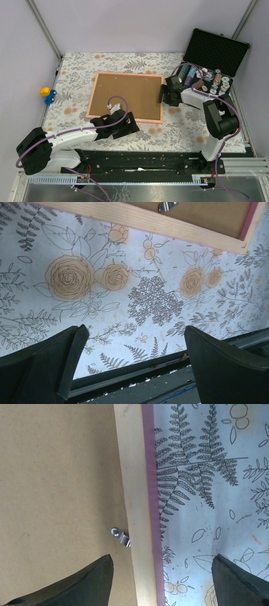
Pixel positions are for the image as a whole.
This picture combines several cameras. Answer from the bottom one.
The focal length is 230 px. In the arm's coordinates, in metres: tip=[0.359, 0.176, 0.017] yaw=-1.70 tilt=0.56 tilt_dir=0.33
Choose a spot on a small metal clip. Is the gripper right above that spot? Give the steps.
Small metal clip: pixel (120, 536)
Where the gripper would land: (167, 550)
Offset right in the image ≈ -0.034 m
Offset up in the image ≈ 0.009 m
Image right, in the arm's axes = (cos(yaw), sin(yaw)) = (cos(-1.70), sin(-1.70)) = (-0.129, -0.992)
Image up, in the arm's axes = (-sin(yaw), cos(yaw)) = (0.992, -0.129)
Move = offset right * image right + offset up * image up = -0.034 * (-0.129, -0.992) + 0.009 * (0.992, -0.129) = (0.013, 0.033) m
New position = tip + move = (0.359, 0.176) + (0.013, 0.033) = (0.372, 0.209) m
Length of the move = sqrt(0.013^2 + 0.033^2) = 0.035 m
Lined up (within 0.02 m)? 0.035 >= 0.02, so no
